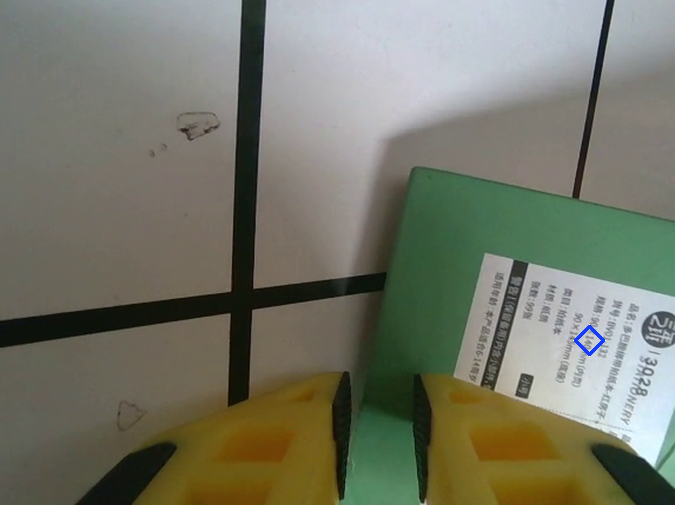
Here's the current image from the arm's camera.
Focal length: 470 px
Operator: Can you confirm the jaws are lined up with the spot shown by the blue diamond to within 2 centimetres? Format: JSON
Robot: {"answer": false}
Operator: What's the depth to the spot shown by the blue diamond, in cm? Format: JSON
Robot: {"answer_cm": 8.9}
